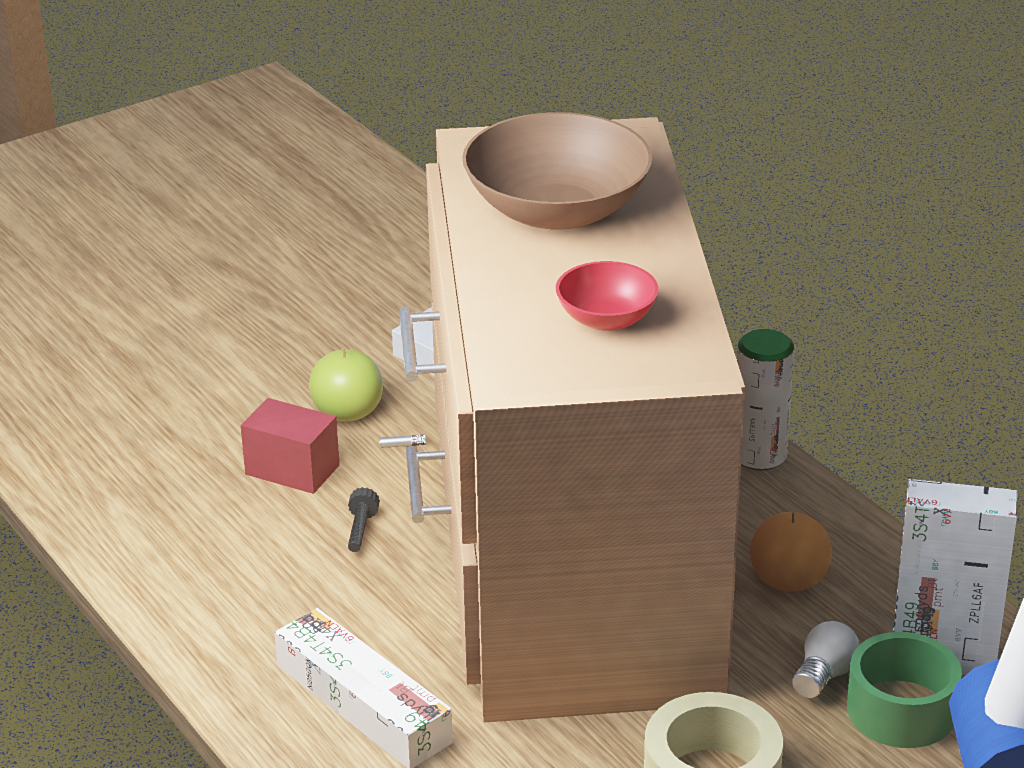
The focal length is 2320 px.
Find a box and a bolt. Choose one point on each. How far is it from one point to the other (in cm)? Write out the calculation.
Box: at (956, 567), depth: about 193.0 cm
Bolt: at (362, 510), depth: about 216.5 cm
Difference in the image plane: about 51.1 cm
Depth difference = 216.5 - 193.0 = 23.5 cm
Distance = sqrt(difference in the image plane^2 + depth difference^2) = sqrt(51.1^2 + 23.5^2) = 56.2 cm
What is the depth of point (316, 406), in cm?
230.2
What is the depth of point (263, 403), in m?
2.244
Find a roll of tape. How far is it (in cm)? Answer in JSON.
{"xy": [899, 712], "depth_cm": 189.9}
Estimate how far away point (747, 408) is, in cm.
220.2
